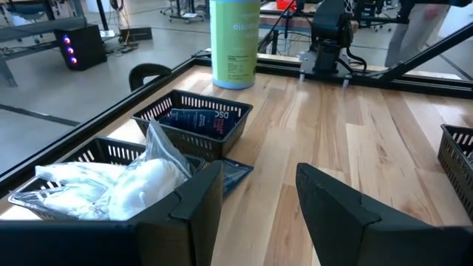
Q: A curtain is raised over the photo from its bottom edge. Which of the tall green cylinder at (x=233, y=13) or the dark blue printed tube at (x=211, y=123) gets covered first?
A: the dark blue printed tube
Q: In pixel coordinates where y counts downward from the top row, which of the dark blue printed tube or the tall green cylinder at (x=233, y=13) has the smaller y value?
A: the tall green cylinder
